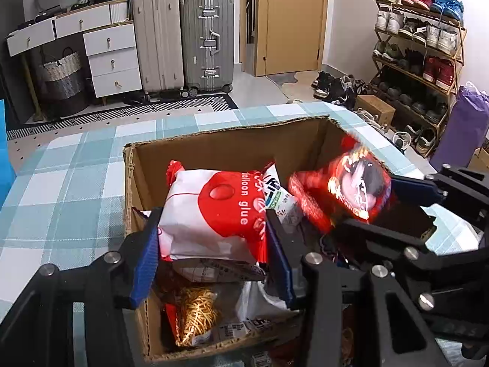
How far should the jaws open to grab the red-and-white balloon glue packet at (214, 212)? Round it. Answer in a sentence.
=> The physical width of the red-and-white balloon glue packet at (214, 212) comes out to 5 cm.
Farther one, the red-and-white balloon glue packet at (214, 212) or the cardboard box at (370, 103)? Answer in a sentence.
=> Between the red-and-white balloon glue packet at (214, 212) and the cardboard box at (370, 103), the greater distance from the camera belongs to the cardboard box.
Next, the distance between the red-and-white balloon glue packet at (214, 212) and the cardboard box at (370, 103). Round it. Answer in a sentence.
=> The segment joining the red-and-white balloon glue packet at (214, 212) and the cardboard box at (370, 103) has a length of 198 cm.
